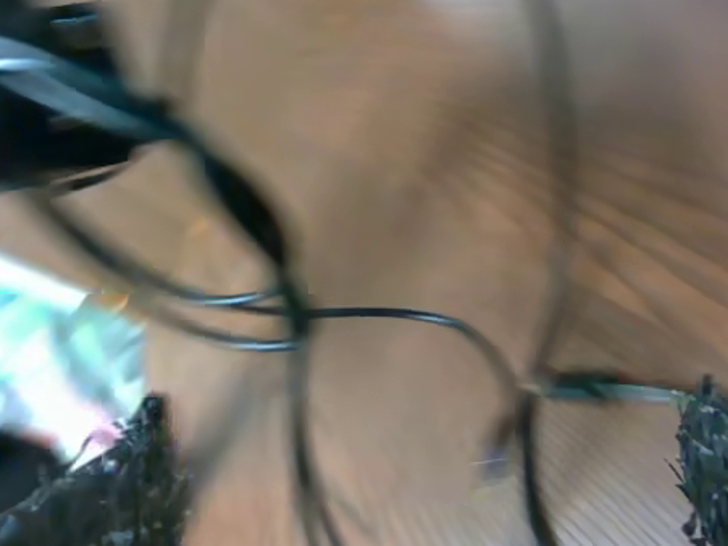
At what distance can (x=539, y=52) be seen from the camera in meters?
0.39

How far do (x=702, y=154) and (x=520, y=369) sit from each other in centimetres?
13.7

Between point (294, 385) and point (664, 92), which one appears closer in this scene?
point (664, 92)

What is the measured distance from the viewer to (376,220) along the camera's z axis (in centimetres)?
46.6

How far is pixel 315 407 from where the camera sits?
404 millimetres

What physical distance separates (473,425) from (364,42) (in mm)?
631

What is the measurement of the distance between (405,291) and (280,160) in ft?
1.56

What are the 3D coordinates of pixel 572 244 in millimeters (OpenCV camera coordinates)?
(113, -15, 276)

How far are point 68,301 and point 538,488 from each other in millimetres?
966

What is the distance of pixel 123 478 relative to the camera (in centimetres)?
8.5

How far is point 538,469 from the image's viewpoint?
0.761 ft

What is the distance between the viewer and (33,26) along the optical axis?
0.709 ft

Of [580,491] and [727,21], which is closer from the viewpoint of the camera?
[580,491]

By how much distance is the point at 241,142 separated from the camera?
0.97 meters

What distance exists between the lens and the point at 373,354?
37.6 centimetres

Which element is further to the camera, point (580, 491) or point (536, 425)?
point (536, 425)

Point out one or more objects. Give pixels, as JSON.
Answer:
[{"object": "thin strand", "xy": [381, 314]}]

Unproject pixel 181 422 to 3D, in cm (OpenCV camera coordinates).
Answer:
(-20.5, 16.9, 61.0)
